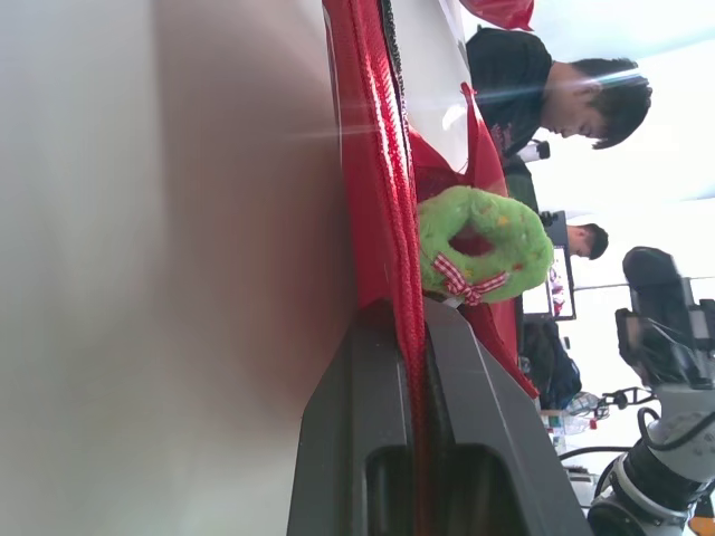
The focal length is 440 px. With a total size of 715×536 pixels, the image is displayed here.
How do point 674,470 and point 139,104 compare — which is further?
point 674,470

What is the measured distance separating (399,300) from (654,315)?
11.76 inches

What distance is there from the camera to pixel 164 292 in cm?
10.3

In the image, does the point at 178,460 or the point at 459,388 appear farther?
the point at 178,460

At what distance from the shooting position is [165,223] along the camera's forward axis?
4.19 inches

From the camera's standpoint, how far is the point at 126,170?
0.326 feet

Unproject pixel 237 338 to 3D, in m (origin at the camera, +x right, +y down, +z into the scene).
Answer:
(-0.034, 0.019, 0.121)

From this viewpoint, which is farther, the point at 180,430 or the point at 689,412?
the point at 689,412

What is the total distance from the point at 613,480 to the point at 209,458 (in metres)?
0.391

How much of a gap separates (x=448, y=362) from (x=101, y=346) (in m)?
0.069

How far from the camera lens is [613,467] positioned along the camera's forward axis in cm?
38.1

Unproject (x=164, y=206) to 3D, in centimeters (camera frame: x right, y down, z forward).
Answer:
(-4.8, -1.6, 10.7)

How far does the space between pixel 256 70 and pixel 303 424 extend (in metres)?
0.133

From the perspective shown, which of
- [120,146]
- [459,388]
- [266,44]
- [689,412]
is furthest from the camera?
[689,412]

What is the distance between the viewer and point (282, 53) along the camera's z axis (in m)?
0.171

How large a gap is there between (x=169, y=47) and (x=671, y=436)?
0.395 m

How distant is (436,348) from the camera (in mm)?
67

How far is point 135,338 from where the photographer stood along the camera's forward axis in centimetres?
9.4

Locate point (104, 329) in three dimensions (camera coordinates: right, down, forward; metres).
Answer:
(-0.052, 0.012, 0.089)

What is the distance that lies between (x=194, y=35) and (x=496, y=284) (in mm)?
137

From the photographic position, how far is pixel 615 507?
14.09 inches

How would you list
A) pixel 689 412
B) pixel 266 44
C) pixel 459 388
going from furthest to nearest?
1. pixel 689 412
2. pixel 266 44
3. pixel 459 388

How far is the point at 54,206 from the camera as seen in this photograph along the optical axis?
0.083 m
